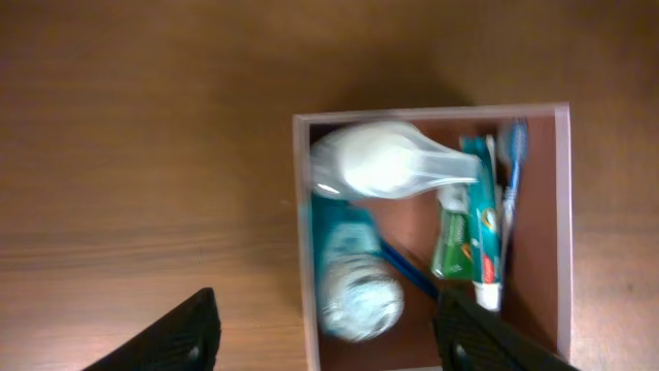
- What is the container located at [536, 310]'s position relative to the fingertips, in the tool frame in cm? No need to be exact. Return JSON. Use signs: + is right and up and forward.
- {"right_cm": 17, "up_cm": -14, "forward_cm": 13}
- The gripper must shift which way to line up with the toothbrush located at [513, 137], left or right? Return JSON.
- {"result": "right"}
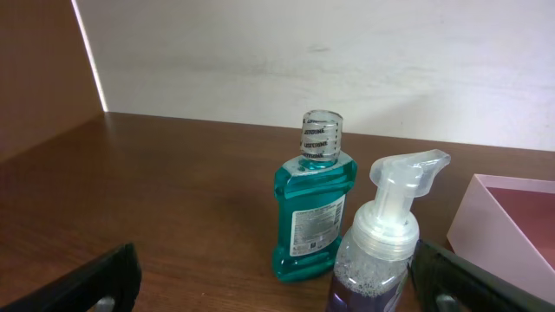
- The gripper must shift which way to line up with the teal mouthwash bottle located at [315, 177], left or right? Return JSON.
- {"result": "right"}
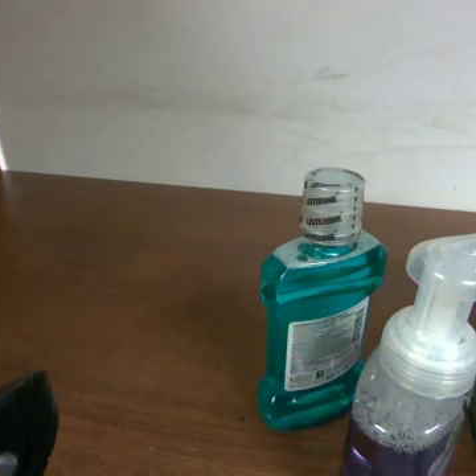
- The gripper must shift which way to line up with the soap bottle located at [417, 381], left or right? Return JSON.
- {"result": "right"}
